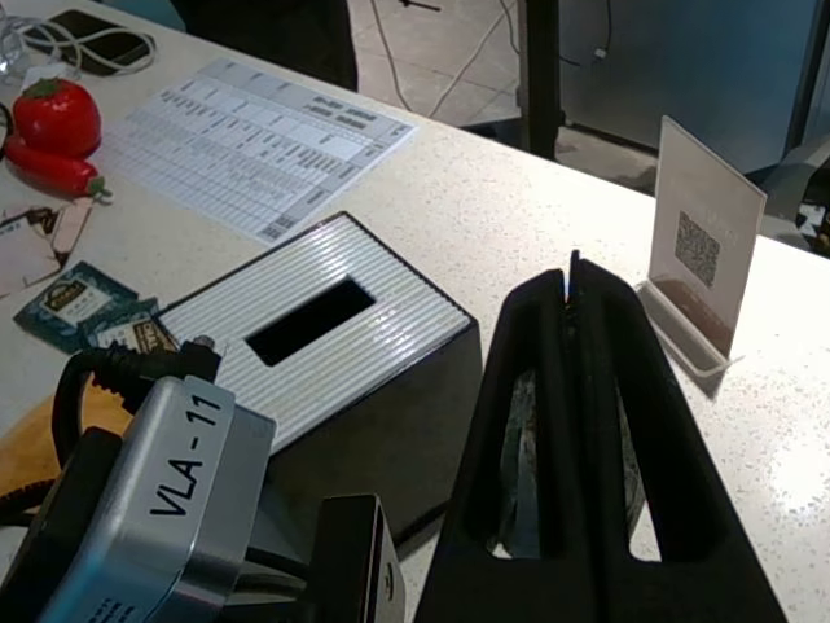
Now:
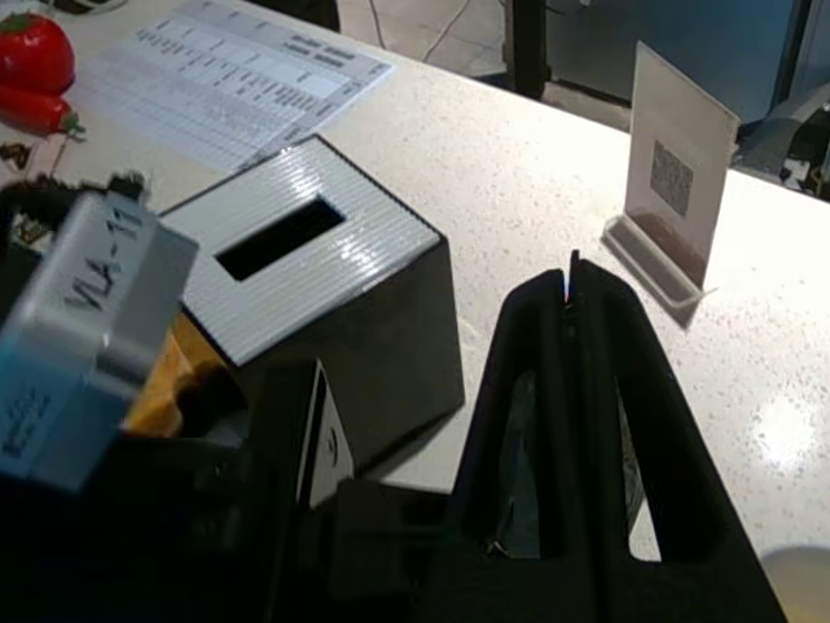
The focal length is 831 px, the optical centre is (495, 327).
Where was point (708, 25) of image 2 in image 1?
[721, 71]
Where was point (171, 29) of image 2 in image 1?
[195, 90]
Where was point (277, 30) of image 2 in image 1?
[300, 91]
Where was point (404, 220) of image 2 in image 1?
[435, 302]
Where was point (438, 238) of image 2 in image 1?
[469, 321]
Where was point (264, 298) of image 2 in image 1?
[297, 383]
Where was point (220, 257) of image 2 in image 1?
[251, 339]
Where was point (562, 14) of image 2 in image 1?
[576, 65]
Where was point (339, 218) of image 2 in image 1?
[370, 300]
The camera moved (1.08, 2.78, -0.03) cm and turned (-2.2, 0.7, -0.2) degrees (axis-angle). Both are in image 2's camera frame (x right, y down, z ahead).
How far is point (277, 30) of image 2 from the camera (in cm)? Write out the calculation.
Match in image 1: (300, 91)
Lens distortion: small
Corrected for the turn = (300, 91) rotated by (2.2, -0.7, 0.2) degrees = (288, 55)
Shift in y = 55 - 30 = 25 px
Pixels from centre = 55 - 327 = -272 px
Depth = (focal length · move down - pixels from centre · move ahead) / shift = (831 · 2.78 - (-272) · (-0.03)) / 25 = (2310.18 - 8.16) / 25 = 2302.02 / 25 = 92.1 cm
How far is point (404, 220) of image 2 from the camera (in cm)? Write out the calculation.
Match in image 1: (435, 302)
Lens distortion: small
Corrected for the turn = (435, 302) rotated by (2.2, -0.7, 0.2) degrees = (425, 270)
Shift in y = 270 - 220 = 50 px
Pixels from centre = 270 - 327 = -57 px
Depth = (focal length · move down - pixels from centre · move ahead) / shift = (831 · 2.78 - (-57) · (-0.03)) / 50 = (2310.18 - 1.71) / 50 = 2308.47 / 50 = 46.2 cm
